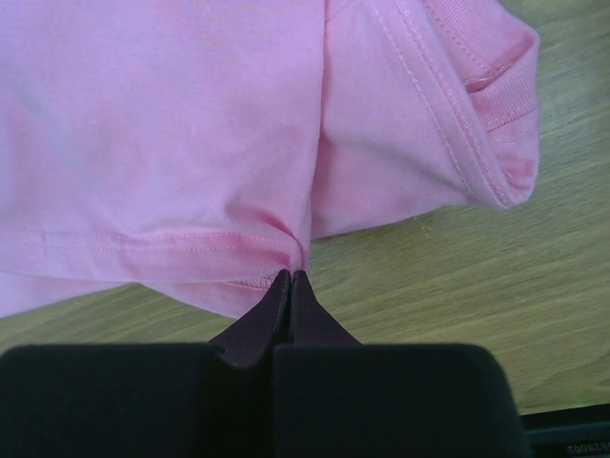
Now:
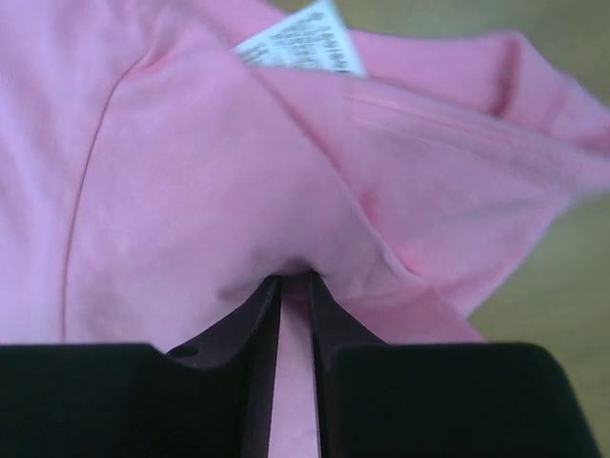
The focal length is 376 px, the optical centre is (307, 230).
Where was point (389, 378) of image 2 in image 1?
on the gripper
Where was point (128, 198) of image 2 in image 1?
out of view
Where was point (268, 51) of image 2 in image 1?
out of view
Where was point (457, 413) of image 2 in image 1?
on the gripper
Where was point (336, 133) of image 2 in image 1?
out of view
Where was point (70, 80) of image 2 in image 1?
out of view
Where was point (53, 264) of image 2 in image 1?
out of view
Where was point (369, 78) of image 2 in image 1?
out of view
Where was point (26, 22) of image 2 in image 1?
out of view
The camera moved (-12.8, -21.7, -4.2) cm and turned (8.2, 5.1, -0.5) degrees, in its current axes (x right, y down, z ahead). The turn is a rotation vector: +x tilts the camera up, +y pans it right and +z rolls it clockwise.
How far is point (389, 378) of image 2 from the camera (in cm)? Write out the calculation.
Same point in image 1: it moves with the camera, so can't triangulate
Depth by eye ≈ 3.2 cm
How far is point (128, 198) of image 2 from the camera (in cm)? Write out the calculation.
Same point in image 1: out of view, so can't triangulate
Depth by eye ≈ 14.2 cm
